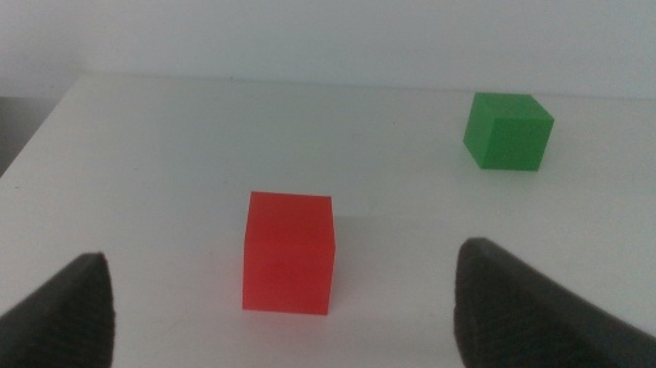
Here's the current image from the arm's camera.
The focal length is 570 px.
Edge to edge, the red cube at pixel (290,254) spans 51 millimetres.
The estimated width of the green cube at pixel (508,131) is 70 millimetres.
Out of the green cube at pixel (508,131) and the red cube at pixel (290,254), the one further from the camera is the green cube.
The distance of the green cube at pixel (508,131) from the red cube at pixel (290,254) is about 257 millimetres.
